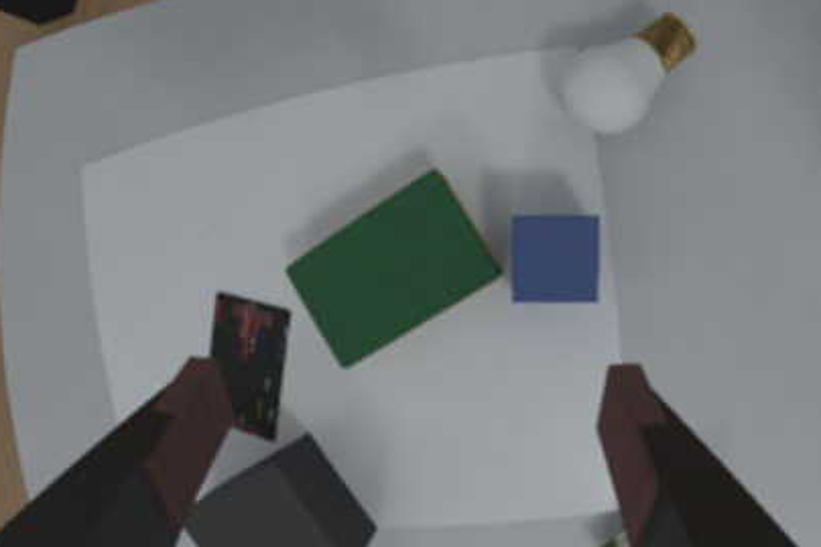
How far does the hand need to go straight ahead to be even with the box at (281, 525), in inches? The box at (281, 525) is 3.6 inches ahead.
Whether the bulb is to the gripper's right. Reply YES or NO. YES
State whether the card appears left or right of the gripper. Left, I think.
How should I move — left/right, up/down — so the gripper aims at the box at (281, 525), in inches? Shift 3.5 inches to the left and 6.6 inches down.
